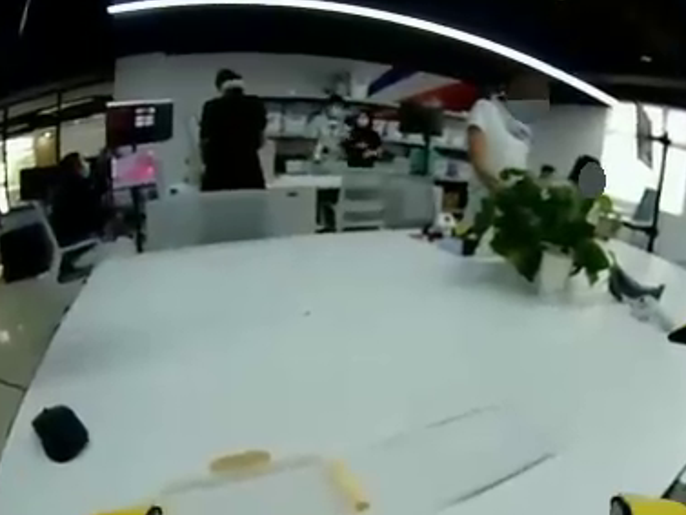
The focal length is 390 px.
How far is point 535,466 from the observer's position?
13.13 inches

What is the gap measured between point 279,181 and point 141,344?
9.663 ft

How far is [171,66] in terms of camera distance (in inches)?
167.99

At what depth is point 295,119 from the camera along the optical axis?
16.589 feet

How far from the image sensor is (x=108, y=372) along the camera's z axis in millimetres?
492

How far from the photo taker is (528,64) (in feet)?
14.121

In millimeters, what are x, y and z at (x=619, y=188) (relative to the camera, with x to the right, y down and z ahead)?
(3994, -1229, 4606)

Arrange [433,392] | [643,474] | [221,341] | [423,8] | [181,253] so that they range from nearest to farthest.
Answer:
[643,474], [433,392], [221,341], [181,253], [423,8]

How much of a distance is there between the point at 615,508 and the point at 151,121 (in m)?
3.272

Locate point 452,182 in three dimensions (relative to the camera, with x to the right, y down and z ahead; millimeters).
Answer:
(1589, -1150, 5550)

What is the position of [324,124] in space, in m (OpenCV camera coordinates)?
(-0.257, -1.691, 4.707)

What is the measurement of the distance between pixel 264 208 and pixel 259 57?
14.281ft

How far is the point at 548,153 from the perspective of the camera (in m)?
5.791

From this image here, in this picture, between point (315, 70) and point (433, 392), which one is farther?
point (315, 70)

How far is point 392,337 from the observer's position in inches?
24.40

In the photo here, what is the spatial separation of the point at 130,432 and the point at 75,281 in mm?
2199

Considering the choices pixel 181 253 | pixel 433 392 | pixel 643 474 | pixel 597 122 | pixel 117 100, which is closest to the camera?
pixel 643 474

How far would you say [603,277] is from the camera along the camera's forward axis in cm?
95.3

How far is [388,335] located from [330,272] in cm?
33.7

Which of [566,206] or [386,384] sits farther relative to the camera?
[566,206]

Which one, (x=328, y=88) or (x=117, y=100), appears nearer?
(x=117, y=100)

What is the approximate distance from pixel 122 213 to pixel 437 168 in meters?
4.384

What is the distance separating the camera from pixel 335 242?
121.4 cm
